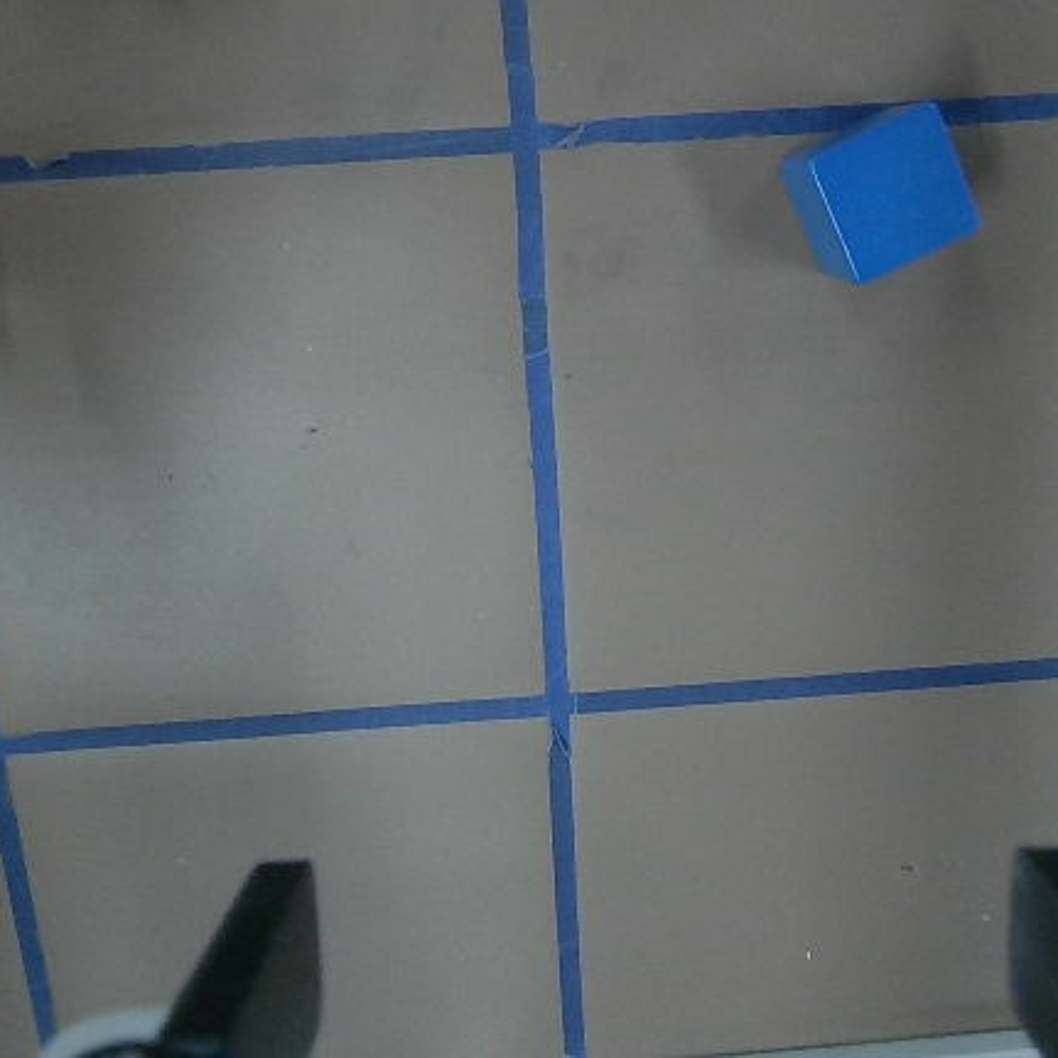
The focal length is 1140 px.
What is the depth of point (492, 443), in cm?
47.0
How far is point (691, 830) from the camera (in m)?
0.521
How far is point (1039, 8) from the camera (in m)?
0.437
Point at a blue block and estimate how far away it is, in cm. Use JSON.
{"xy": [880, 197], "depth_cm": 40.2}
